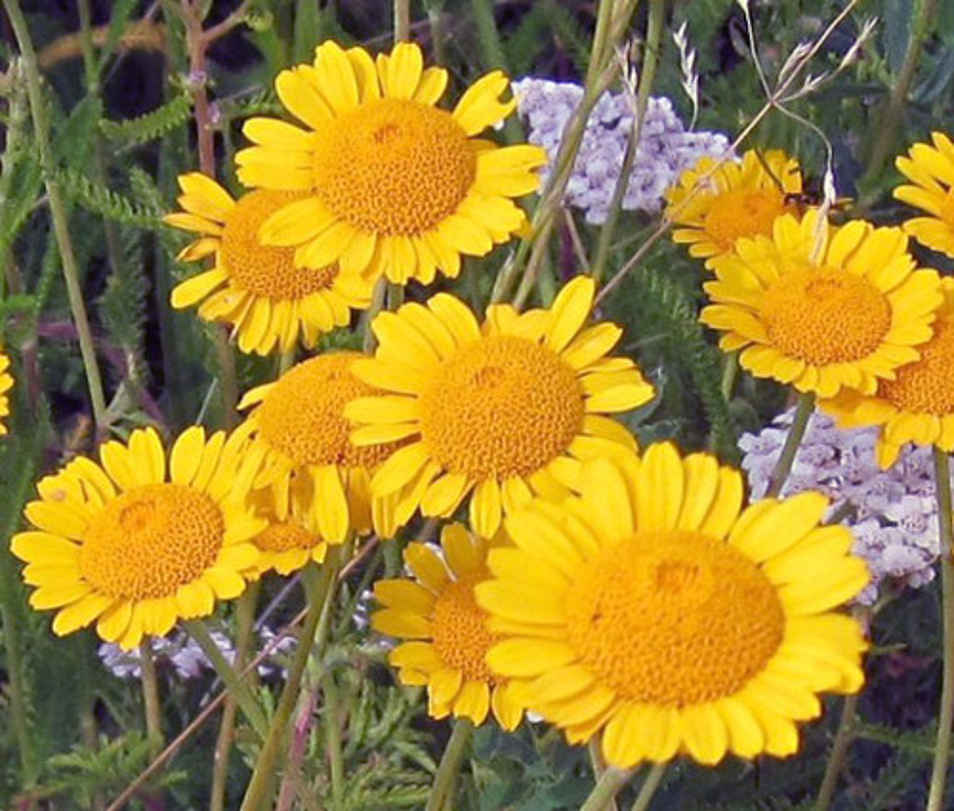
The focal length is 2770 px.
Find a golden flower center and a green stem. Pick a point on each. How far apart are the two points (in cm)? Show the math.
Golden flower center: at (674, 619), depth ≈ 29.4 cm
Green stem: at (229, 678), depth ≈ 33.3 cm
Offset across the image ≈ 5.2 cm
Depth offset = 33.3 - 29.4 = 3.9 cm
Distance = sqrt(offset across the image^2 + depth offset^2) = sqrt(5.2^2 + 3.9^2) = 6.5 cm
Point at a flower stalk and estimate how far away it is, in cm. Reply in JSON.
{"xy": [790, 445], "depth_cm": 35.4}
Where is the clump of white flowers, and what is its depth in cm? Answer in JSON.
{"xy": [611, 145], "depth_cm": 46.3}
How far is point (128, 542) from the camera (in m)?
0.339
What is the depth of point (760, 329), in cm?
36.4
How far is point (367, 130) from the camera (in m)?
0.359
